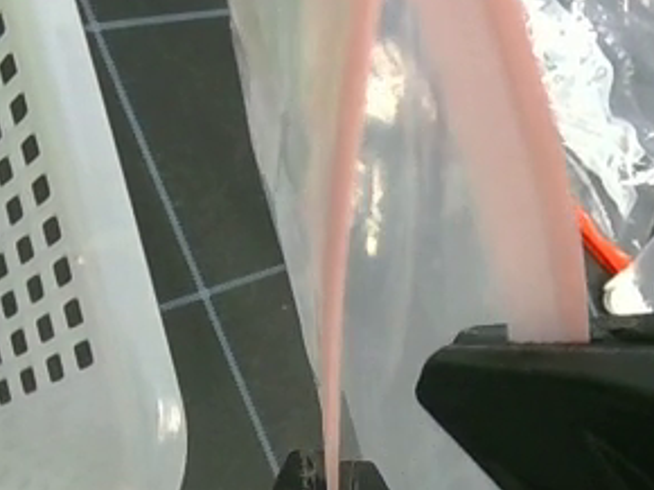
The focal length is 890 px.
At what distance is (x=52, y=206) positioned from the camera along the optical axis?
0.214m

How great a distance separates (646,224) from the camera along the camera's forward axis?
0.491 m

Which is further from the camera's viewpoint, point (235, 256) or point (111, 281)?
point (235, 256)

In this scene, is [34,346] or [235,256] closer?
[34,346]

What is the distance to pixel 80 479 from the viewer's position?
0.202m

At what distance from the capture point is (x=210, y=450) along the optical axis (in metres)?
0.316

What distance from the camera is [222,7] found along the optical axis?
1.249 ft

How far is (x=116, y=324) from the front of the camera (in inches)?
8.01

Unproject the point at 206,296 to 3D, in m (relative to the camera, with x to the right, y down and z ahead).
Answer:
(-0.045, 0.020, 0.335)

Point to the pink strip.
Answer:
[346,161]

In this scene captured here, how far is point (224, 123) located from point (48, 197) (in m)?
0.154

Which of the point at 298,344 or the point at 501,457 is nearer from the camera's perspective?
the point at 501,457

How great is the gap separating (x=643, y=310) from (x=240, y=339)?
23.5 cm

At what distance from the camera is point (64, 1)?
22.1 cm

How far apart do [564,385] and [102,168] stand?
12.6 centimetres

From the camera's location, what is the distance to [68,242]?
21.1 centimetres

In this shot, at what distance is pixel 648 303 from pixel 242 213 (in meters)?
0.236

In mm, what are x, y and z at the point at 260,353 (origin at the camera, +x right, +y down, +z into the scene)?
(-26, 42, 340)
